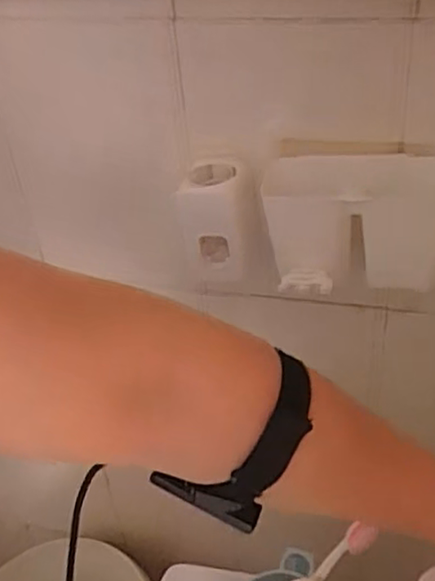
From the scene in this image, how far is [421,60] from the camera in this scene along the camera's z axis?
49.5 centimetres

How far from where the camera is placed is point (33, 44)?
554 mm

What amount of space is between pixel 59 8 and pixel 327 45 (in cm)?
23.4

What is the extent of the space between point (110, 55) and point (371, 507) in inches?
16.91

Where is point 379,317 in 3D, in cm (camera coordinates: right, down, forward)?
(17.5, 2.8, 65.5)

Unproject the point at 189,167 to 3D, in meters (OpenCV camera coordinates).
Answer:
(-0.026, -0.118, 0.574)

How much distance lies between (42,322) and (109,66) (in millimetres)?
369

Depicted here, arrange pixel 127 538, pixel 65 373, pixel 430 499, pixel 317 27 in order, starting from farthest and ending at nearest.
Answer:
pixel 127 538, pixel 317 27, pixel 430 499, pixel 65 373

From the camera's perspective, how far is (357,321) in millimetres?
666

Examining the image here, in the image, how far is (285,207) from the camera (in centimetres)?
51.3

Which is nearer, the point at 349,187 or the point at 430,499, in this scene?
the point at 430,499

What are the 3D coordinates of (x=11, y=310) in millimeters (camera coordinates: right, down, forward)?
(-83, 7, 251)

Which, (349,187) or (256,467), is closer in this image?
(256,467)

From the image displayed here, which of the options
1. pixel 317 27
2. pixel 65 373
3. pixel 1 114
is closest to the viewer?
pixel 65 373

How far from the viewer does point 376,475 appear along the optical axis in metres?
0.348

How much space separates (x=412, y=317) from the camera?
645 millimetres

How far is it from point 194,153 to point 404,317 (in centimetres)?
28.3

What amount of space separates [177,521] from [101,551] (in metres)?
0.137

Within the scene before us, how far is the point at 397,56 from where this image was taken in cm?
49.3

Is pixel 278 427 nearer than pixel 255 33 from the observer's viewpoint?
Yes

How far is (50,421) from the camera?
10.97 inches

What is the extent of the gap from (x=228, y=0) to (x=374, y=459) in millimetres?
350

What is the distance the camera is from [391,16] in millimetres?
447
